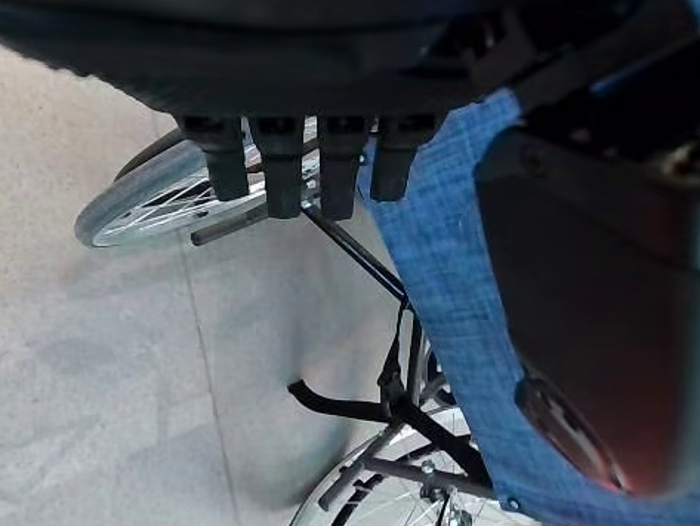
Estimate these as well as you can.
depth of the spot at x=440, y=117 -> The depth is 11.3 centimeters.
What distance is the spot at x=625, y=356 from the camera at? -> Its depth is about 6.1 centimeters.
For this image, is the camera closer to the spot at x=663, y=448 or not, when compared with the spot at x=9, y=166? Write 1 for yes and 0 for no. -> 1
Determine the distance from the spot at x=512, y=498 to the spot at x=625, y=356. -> Around 54.2 centimeters, point to point.
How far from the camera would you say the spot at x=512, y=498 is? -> 51.8 centimeters from the camera.
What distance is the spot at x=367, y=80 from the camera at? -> Around 6.6 centimeters.
